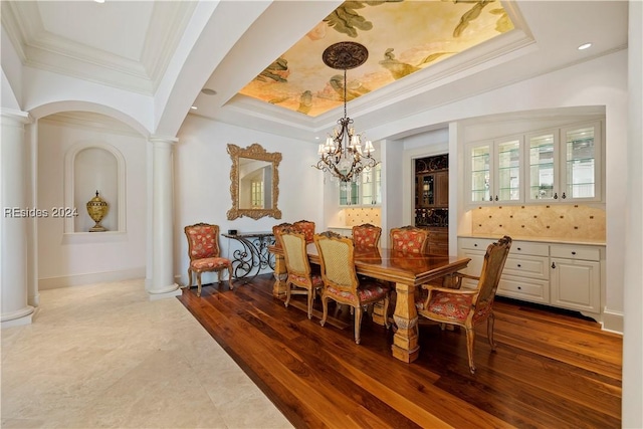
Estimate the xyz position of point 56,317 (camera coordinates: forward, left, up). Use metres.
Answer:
(3.13, 3.14, -1.23)

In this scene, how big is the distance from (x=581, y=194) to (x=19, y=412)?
5.75 m

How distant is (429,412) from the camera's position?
1658mm

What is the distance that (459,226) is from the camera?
4.04 m

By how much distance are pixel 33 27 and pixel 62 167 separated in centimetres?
261

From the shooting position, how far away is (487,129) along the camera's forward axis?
4211 mm

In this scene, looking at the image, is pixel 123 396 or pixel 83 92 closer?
pixel 123 396

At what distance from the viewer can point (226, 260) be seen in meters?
4.28

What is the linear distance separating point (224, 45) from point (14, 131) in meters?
2.76

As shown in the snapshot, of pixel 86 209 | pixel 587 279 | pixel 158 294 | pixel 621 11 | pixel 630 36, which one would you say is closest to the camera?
pixel 630 36

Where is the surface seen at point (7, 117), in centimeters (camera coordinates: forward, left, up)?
(281, 334, 104)

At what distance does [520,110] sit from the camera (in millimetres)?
3254

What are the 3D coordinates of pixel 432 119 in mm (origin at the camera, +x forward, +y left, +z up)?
(4113, -1728, 1486)

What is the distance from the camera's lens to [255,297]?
387cm

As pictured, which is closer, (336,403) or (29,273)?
(336,403)

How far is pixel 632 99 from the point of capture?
79 cm

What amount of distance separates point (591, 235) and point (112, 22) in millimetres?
5942

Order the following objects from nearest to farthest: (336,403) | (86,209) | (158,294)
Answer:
(336,403), (158,294), (86,209)

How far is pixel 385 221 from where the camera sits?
5.02 metres

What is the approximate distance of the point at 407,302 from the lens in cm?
227

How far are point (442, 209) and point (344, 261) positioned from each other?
11.7 feet

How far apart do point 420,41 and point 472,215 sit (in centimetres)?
288

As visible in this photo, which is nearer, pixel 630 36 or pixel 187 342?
pixel 630 36
